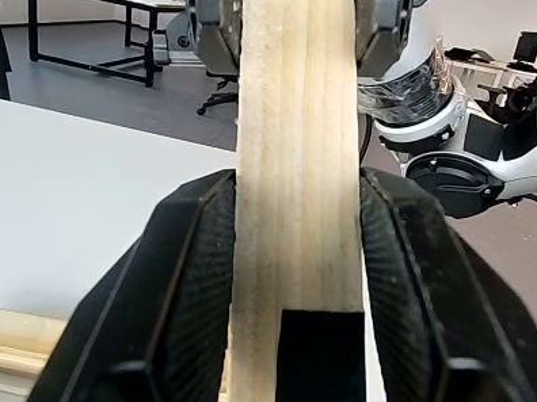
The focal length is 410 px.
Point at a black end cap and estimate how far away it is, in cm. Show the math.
Pixel: (320, 370)
Endpoints: (277, 370), (364, 370)
Span in the image = 364 - 277 = 87 px
Real span ≈ 1.8 cm
Distance from the camera = focal length × real span / span in the image = 410 × 1.8 / 87 = 8.5 cm
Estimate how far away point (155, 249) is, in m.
0.07
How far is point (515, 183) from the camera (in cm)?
30.7
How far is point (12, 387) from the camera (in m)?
0.25
